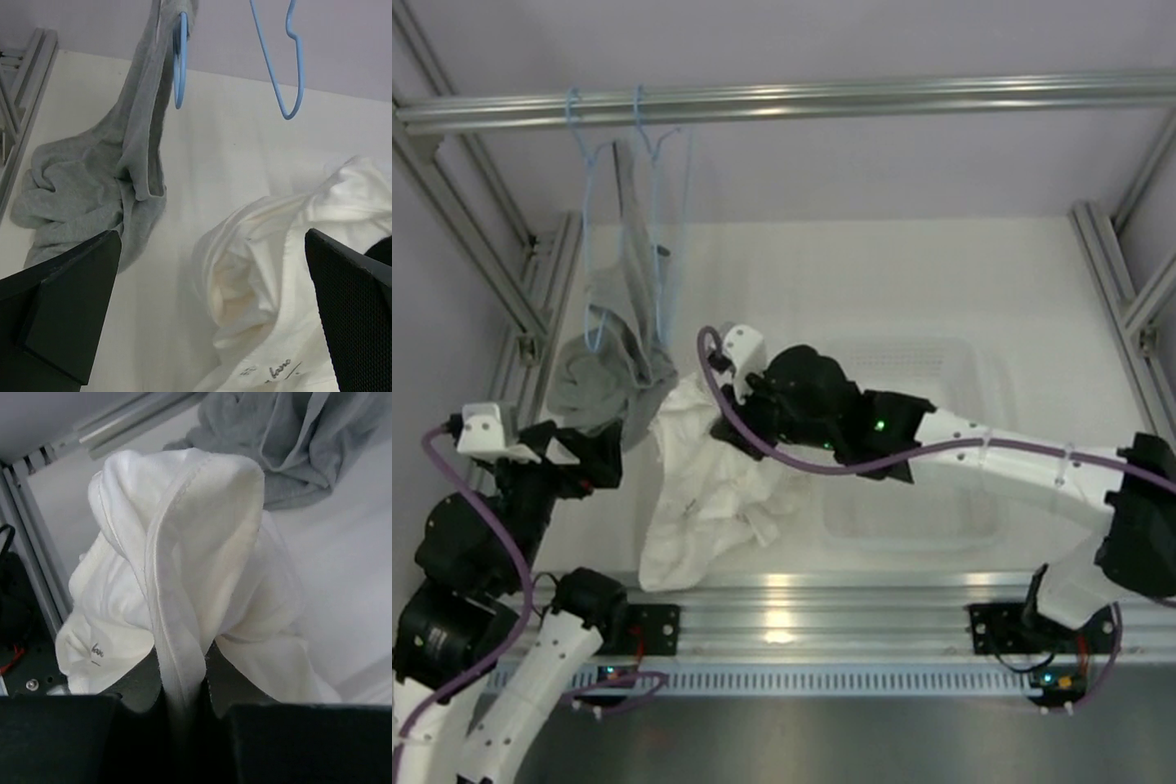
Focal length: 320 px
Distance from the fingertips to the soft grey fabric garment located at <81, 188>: 359 millimetres.
